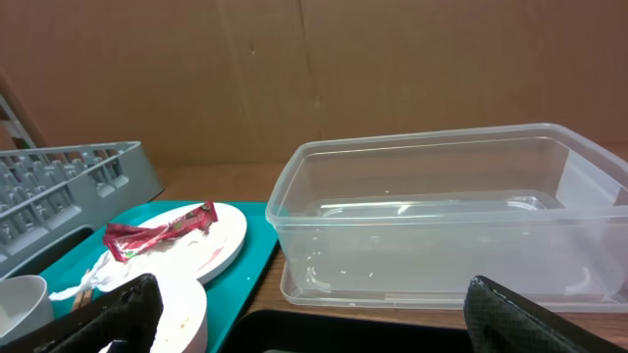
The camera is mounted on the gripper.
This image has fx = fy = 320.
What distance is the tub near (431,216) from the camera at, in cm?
Roughly 24.8 cm from the viewpoint.
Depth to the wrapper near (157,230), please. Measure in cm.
38.8 cm.
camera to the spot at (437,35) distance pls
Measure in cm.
Maybe 49.8 cm.
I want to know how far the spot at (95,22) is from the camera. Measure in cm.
Maybe 62.0 cm.
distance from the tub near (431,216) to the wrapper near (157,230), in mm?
Close to 316 mm.
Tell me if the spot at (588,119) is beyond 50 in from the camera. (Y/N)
N
